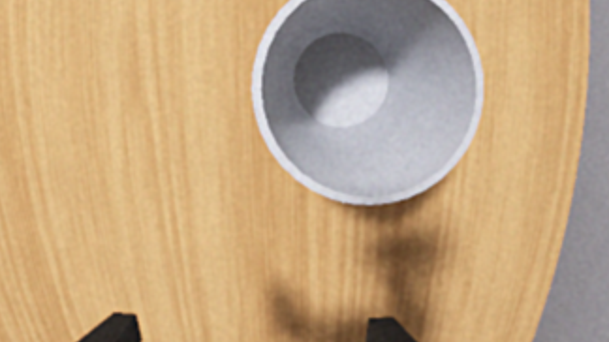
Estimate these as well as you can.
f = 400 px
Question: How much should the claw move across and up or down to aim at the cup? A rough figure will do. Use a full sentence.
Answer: The end effector points straight at the cup after shifting 6 cm right and 6 cm up.

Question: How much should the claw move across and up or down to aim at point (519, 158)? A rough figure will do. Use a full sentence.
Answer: The end effector points straight at point (519, 158) after shifting 17 cm right and 2 cm up.

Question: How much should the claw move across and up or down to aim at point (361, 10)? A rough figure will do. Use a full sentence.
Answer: The end effector points straight at point (361, 10) after shifting 4 cm right and 10 cm up.

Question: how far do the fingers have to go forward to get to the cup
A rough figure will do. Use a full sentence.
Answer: In the pointing direction, the distance still to close between the jaws and the cup is 14 cm.

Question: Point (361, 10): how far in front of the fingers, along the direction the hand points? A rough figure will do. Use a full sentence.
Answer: Depth-wise, along the approach, point (361, 10) lies in front of the fingers by 9 cm.

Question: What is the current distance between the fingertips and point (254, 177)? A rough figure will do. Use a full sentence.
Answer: Measured at the fingertips, my distance to point (254, 177) is 14 cm.

